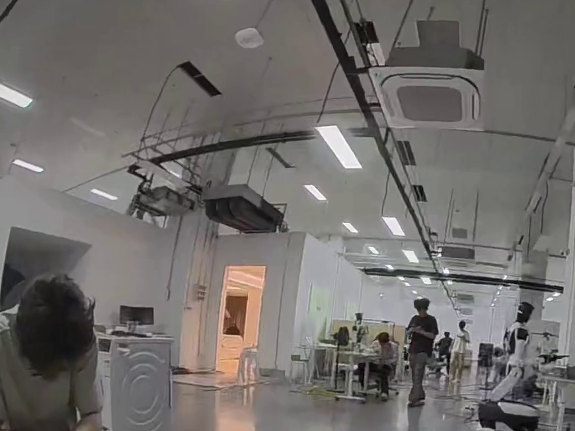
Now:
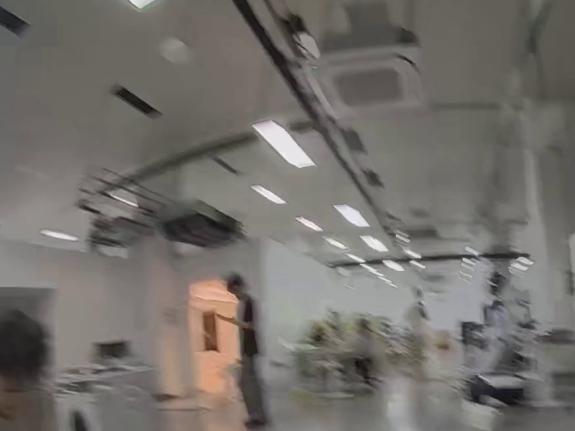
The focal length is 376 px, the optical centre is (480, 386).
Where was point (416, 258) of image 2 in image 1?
[449, 276]
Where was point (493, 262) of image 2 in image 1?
[524, 291]
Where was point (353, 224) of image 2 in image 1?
[393, 233]
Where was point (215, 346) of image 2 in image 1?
[239, 329]
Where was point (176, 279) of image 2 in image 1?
[211, 258]
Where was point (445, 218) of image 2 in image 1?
[484, 241]
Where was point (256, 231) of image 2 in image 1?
[296, 225]
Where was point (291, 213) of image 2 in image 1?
[335, 213]
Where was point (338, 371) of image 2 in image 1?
[354, 373]
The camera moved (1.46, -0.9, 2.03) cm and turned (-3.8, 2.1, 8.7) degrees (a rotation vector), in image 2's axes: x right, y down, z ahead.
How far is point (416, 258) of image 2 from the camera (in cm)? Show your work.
In image 1: (449, 276)
Lens distortion: too large to triangulate
Depth ~ 777.3 cm
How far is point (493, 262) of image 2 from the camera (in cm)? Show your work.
In image 1: (524, 291)
Lens distortion: small
Corrected for the turn = (524, 291) rotated by (3.8, -2.1, -8.7) degrees = (494, 260)
Parallax in y = 260 - 262 = -2 px, too small to triangulate
Depth ~ 790.1 cm
